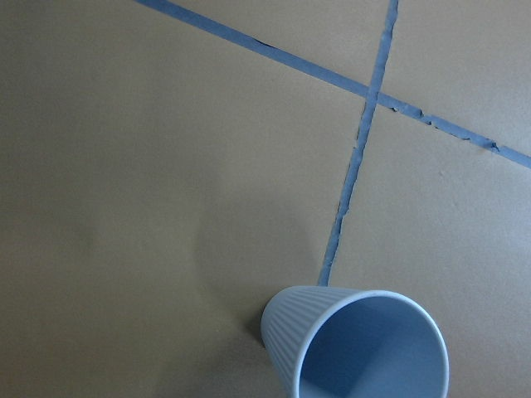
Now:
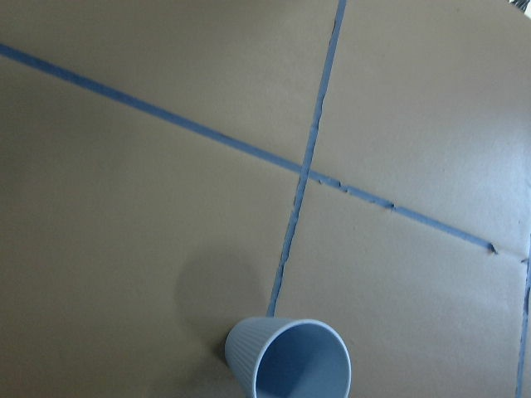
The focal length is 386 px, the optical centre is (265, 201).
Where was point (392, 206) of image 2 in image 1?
[492, 145]
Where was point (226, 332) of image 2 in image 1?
[263, 304]
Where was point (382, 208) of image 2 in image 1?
[480, 148]
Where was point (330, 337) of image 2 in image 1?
[415, 315]
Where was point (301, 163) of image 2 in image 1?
[368, 84]
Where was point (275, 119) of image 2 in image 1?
[331, 23]
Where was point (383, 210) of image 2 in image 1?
[481, 150]
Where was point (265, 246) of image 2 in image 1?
[317, 193]
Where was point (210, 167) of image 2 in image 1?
[242, 85]
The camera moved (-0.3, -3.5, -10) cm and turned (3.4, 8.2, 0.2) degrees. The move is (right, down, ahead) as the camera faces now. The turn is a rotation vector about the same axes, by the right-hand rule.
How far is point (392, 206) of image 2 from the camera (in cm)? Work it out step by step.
Same point in image 1: (492, 145)
Lens distortion: small
Without the rotation = (492, 145) rotated by (-3.4, -8.2, -0.2) degrees = (422, 171)
Disparity in y = 171 - 206 = -35 px
Pixels from centre = 171 - 201 = -30 px
Depth = (focal length * move down - pixels from centre * move ahead) / disparity = (386 * (-3.5) - (-30) * (-10)) / (-35) = (-1351 - 300) / (-35) = -1651 / (-35) = 47.2 cm
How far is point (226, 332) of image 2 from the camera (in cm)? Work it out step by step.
Same point in image 1: (263, 304)
Lens distortion: small
Without the rotation = (263, 304) rotated by (-3.4, -8.2, -0.2) degrees = (207, 330)
Disparity in x = 207 - 226 = -19 px
Pixels from centre = 207 - 265 = -58 px
Depth = (focal length * move right - pixels from centre * move ahead) / disparity = (386 * (-0.3) - (-58) * (-10)) / (-19) = (-115.8 - 580) / (-19) = -695.8 / (-19) = 36.6 cm
